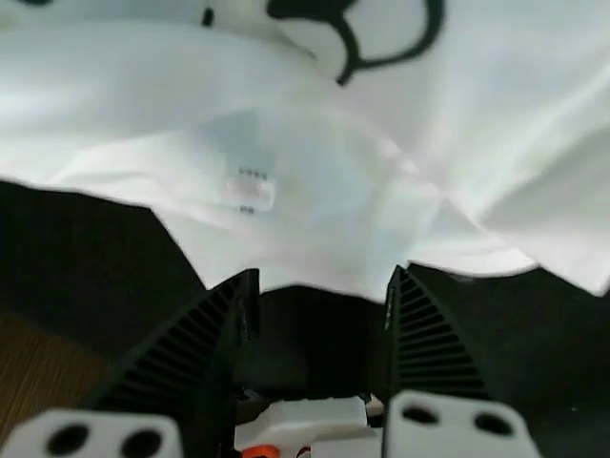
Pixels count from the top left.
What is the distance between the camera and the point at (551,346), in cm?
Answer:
19.7 centimetres
